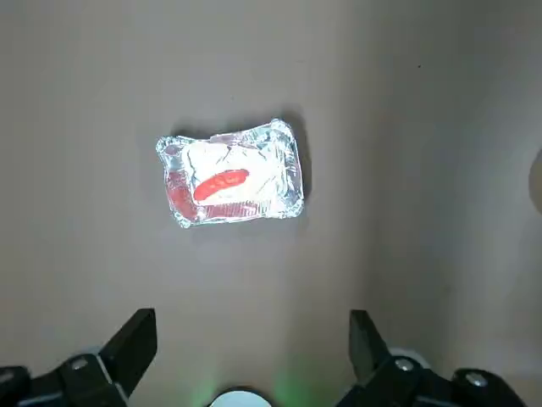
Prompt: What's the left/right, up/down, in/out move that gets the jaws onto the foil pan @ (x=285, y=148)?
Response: Right 2.3 cm, up 9.8 cm, forward 39.4 cm

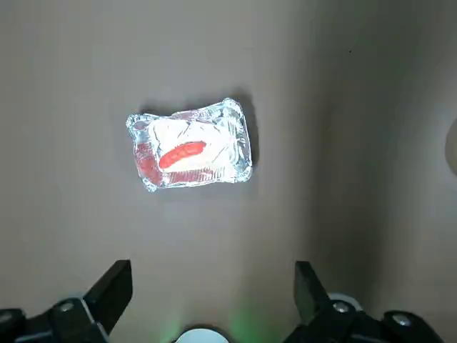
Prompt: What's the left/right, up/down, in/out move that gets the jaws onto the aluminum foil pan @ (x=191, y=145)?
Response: Left 7.6 cm, up 5.9 cm, forward 40.8 cm

